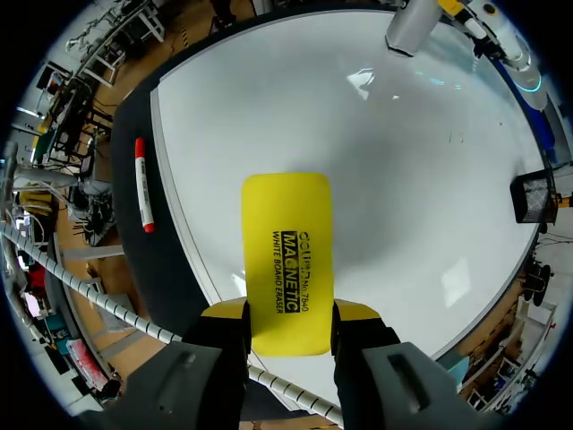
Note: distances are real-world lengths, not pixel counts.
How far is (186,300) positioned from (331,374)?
194mm

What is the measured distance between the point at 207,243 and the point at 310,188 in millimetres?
135

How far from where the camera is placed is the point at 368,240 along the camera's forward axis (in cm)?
16.7

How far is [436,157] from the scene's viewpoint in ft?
0.530

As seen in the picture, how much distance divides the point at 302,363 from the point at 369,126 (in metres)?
0.269

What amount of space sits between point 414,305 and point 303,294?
0.517ft

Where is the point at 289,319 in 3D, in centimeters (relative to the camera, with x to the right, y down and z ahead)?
(-0.1, 5.1, 8.8)

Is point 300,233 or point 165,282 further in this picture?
point 165,282

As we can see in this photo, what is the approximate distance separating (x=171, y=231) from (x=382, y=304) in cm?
24.6

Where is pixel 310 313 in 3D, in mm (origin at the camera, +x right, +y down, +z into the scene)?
(10, 48, 88)

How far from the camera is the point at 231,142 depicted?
18.2cm

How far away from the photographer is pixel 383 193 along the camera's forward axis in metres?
0.167

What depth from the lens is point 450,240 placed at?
15.7 cm

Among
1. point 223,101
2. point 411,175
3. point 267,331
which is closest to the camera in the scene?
point 267,331

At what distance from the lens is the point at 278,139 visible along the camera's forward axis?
17.7 cm

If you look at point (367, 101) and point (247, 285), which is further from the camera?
point (367, 101)

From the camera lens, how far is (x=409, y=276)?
0.530ft

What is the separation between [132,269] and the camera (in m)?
0.197

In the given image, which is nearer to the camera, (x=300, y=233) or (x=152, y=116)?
(x=300, y=233)

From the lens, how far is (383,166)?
6.59 inches

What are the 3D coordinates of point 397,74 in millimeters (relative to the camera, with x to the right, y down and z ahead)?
(142, -193, 167)

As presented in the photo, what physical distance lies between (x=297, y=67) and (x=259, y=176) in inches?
7.38

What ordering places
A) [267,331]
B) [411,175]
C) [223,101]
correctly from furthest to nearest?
[223,101] > [411,175] > [267,331]
